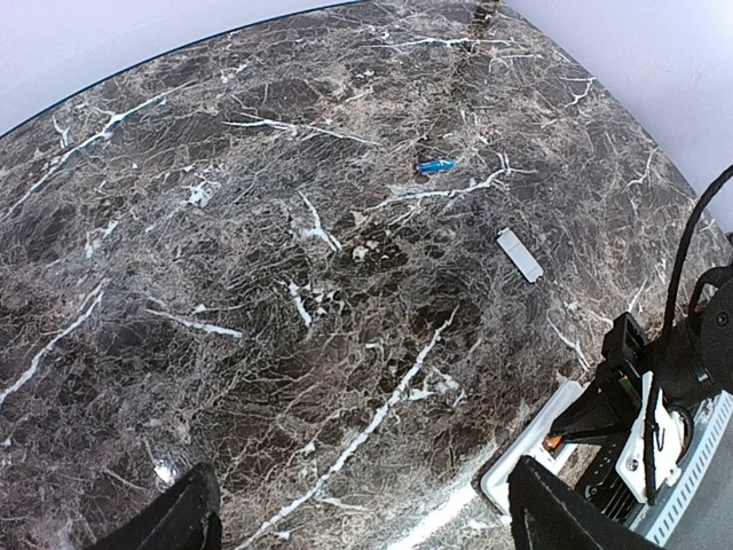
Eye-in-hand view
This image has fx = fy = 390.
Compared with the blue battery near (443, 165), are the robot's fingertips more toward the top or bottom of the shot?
bottom
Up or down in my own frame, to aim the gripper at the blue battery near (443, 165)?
up
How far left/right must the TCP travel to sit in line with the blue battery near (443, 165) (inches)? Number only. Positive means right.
+3.4
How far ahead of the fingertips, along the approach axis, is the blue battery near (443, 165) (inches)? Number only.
13.6
